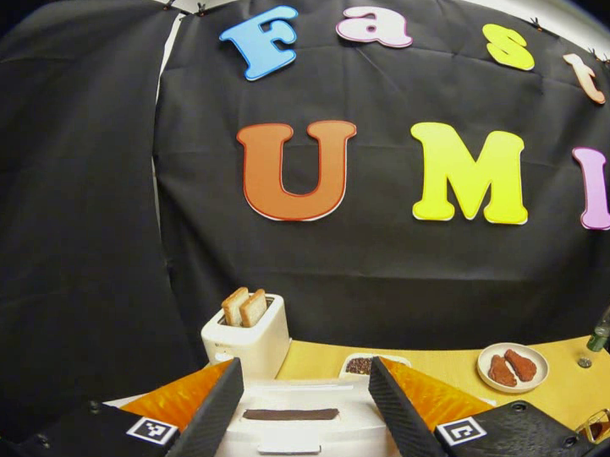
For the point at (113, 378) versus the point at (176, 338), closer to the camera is the point at (113, 378).
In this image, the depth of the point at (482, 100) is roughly five hundred fifteen millimetres.
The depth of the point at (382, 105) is five hundred ninety-one millimetres.
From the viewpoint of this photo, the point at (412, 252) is six hundred fifteen millimetres away.
